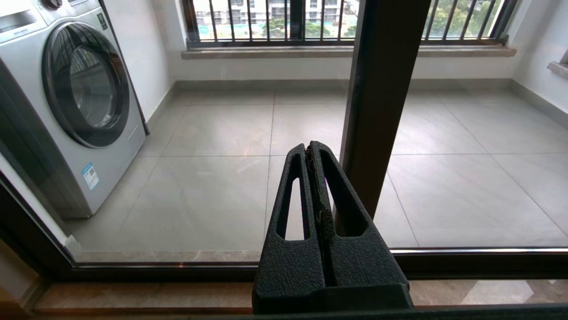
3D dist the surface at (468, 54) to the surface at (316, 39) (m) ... 1.09
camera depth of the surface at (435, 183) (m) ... 1.42
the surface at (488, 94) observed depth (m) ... 2.00
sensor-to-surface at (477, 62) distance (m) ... 2.03
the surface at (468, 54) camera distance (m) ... 2.00
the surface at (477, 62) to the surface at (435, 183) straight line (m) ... 1.21
